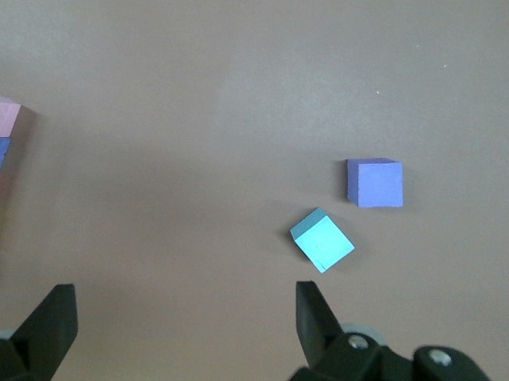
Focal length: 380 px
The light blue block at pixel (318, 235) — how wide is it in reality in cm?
7.6
